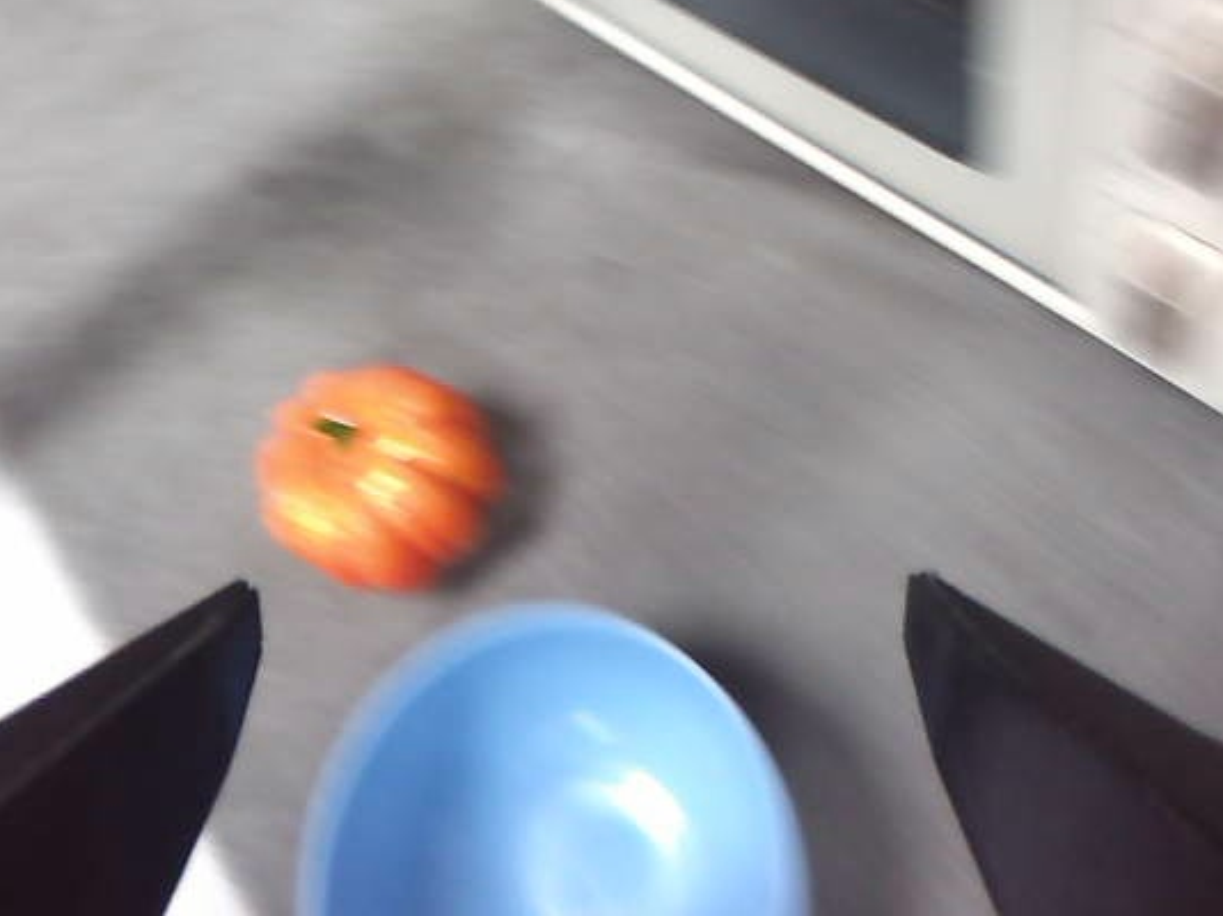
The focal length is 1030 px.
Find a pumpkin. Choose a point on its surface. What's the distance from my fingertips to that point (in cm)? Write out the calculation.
Where the fingertips would meet: at (589, 611), depth ≈ 12.3 cm
Pumpkin: at (381, 472), depth ≈ 36.4 cm
Ahead = object depth − fingertip depth = 36.4 − 12.3 = 24.1 cm
Right of the fingertips ≈ -7.2 cm
Down from the fingertips ≈ 0.9 cm
Total distance = √(ahead² + right² + down²) = √(24.1² + (-7.2)² + 0.9²) = 25.2 cm
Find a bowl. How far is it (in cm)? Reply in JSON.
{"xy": [553, 779], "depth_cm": 33.8}
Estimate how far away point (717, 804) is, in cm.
31.2
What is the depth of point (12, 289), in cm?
54.3
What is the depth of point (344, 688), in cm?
38.1
